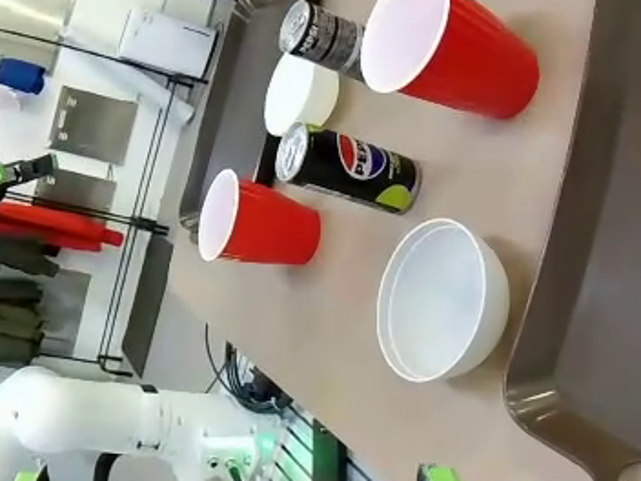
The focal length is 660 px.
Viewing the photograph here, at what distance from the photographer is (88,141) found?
4.04m

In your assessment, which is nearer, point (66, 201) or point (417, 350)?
point (417, 350)

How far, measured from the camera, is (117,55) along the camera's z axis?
13.743 feet

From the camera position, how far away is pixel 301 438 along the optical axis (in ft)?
2.96

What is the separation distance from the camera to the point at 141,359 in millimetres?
4395

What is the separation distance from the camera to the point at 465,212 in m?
0.51

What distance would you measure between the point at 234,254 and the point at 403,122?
209 mm

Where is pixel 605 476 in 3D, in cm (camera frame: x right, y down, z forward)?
(15.7, 12.1, 31.8)

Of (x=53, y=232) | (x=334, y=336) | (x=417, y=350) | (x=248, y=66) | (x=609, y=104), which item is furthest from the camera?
(x=53, y=232)

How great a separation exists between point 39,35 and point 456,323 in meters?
4.30

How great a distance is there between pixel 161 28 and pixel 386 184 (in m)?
4.01

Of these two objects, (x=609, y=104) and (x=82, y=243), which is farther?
(x=82, y=243)

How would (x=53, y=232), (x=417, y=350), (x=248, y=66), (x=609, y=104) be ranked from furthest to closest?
(x=53, y=232)
(x=248, y=66)
(x=417, y=350)
(x=609, y=104)

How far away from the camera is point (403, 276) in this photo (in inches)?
20.35

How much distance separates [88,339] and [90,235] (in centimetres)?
78.3

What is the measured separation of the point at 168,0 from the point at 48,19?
33.08 inches

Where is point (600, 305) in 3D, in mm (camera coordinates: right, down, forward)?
(171, 36, 378)

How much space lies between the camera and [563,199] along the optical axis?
391 mm

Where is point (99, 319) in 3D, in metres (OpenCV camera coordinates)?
(-1.483, 0.526, 4.247)

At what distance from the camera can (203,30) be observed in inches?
169.11

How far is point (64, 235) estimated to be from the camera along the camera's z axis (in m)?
3.84

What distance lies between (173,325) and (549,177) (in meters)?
3.82

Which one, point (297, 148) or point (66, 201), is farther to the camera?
point (66, 201)
